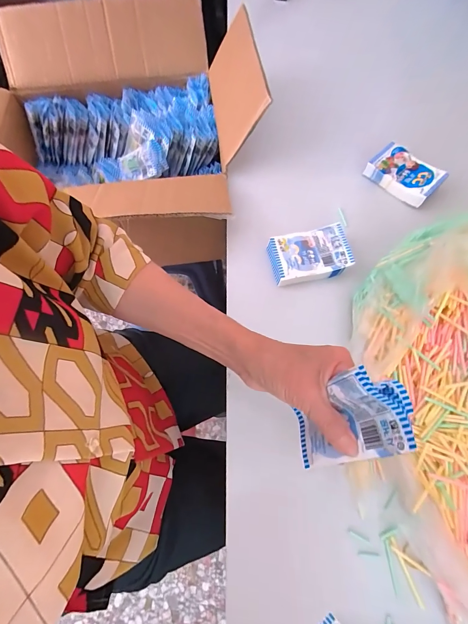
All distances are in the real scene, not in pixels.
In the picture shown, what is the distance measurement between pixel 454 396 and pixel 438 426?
39mm

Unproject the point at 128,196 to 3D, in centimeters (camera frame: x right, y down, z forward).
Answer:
(-17.2, -18.9, 49.5)

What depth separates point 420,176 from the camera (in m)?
0.474

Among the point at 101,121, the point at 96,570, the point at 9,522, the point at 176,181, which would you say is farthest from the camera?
the point at 101,121

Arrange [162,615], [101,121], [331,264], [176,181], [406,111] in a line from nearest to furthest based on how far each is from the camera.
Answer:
1. [331,264]
2. [176,181]
3. [101,121]
4. [162,615]
5. [406,111]

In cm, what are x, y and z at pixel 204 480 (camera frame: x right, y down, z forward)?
(-4.7, 26.8, 48.4)

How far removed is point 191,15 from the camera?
53.2 centimetres

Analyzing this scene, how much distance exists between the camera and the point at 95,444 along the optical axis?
0.811 feet

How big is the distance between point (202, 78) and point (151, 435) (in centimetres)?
63.8

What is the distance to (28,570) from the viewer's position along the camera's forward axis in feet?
0.602

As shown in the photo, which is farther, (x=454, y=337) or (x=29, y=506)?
(x=454, y=337)

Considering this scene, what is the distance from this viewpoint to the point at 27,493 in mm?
193

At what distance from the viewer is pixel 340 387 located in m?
0.233

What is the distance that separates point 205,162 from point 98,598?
67.4 centimetres

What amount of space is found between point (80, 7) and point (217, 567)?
4.377ft

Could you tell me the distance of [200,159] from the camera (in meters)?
0.595

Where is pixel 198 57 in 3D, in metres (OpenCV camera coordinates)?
(-0.066, -0.482, 0.574)

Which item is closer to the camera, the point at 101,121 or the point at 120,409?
the point at 120,409

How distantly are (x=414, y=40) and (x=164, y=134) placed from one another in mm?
862

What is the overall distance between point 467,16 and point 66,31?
0.948 metres

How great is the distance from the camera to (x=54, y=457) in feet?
0.692

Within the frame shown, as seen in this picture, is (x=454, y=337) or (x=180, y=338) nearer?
(x=180, y=338)

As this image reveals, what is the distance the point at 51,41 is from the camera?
55.9 centimetres
